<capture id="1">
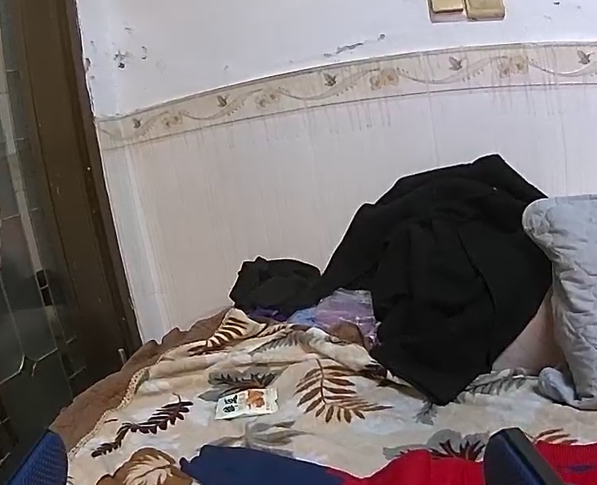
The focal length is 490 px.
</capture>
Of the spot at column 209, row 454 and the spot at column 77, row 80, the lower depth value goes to the spot at column 209, row 454.
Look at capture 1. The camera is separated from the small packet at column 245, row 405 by 76.9 centimeters.
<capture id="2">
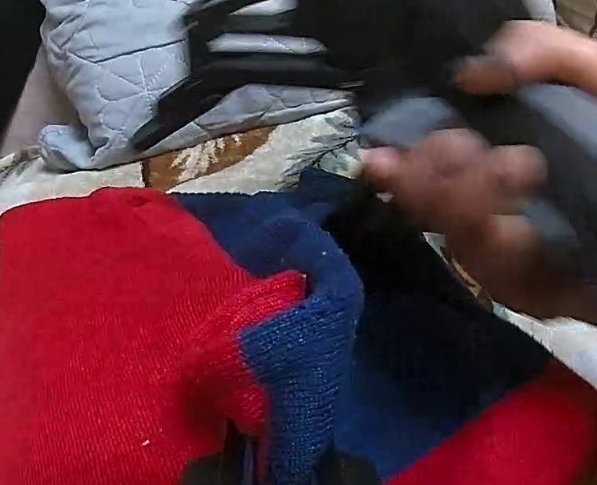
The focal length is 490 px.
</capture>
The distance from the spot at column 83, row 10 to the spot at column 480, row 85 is 37.2 centimeters.
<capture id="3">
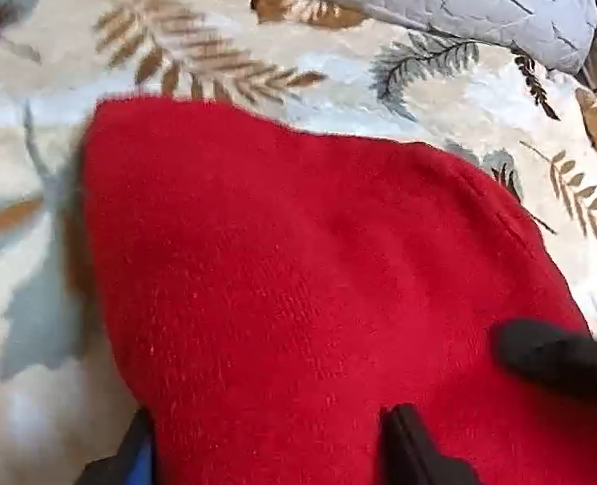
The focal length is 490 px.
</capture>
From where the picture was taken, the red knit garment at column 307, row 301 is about 12.5 centimeters away.
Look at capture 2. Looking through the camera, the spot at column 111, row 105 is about 36.6 centimeters away.
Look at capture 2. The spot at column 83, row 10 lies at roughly 37.1 centimeters from the camera.
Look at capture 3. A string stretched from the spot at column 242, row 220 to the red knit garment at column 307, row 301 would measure 3.5 centimeters.
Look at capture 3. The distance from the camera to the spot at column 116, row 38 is 29.3 centimeters.
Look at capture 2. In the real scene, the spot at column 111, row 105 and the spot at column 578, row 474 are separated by 38.9 centimeters, point to point.
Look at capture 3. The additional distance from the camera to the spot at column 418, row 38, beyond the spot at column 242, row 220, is 31.8 centimeters.
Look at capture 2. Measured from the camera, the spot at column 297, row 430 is 9.6 centimeters away.
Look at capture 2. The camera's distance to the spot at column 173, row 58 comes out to 37.3 centimeters.
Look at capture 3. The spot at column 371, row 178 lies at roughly 20.7 centimeters from the camera.
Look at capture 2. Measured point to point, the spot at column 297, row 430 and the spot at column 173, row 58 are 35.1 centimeters apart.
